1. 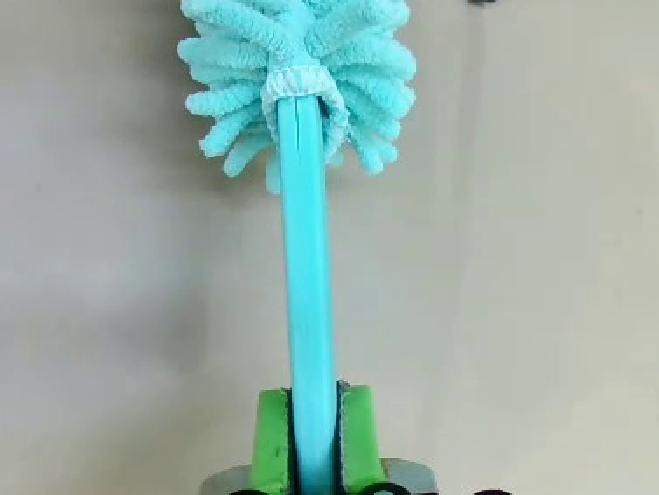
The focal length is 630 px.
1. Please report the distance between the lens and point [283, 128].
139 millimeters
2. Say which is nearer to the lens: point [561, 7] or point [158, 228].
point [158, 228]
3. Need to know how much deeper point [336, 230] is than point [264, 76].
104 millimeters
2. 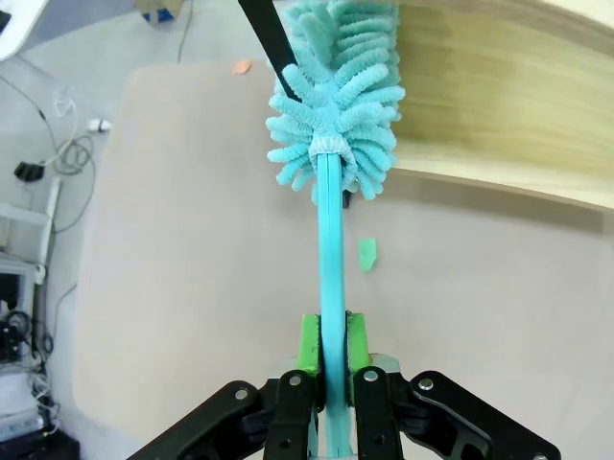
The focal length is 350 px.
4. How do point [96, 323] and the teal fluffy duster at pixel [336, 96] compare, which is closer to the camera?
the teal fluffy duster at pixel [336, 96]
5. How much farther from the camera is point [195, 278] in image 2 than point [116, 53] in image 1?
214 millimeters
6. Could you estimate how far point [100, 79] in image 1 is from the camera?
223 millimeters
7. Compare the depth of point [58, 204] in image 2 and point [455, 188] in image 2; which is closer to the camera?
point [455, 188] in image 2
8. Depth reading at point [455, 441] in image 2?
85 millimeters
